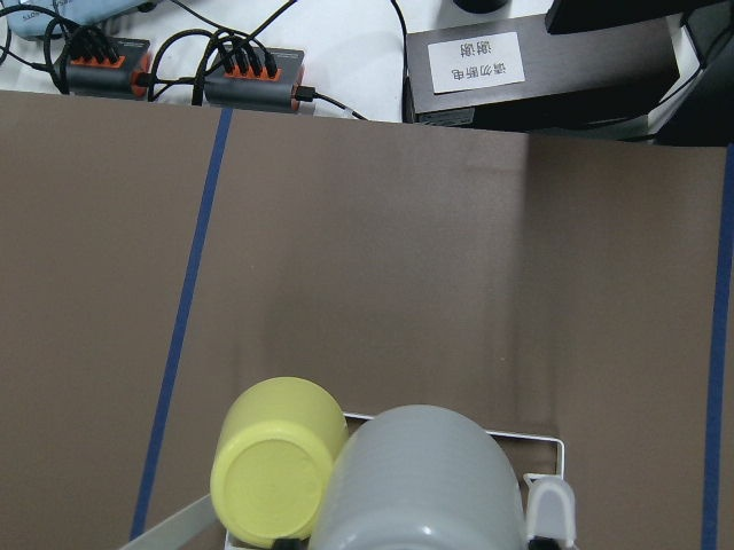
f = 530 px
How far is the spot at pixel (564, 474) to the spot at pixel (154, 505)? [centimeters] 30.2 centimeters.
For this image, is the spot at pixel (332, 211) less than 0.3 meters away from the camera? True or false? False.
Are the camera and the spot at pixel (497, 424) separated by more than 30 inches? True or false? False.
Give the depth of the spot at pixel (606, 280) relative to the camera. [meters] 0.393 meters.
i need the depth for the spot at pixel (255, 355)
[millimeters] 411 millimeters.
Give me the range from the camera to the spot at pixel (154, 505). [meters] 0.399 meters.
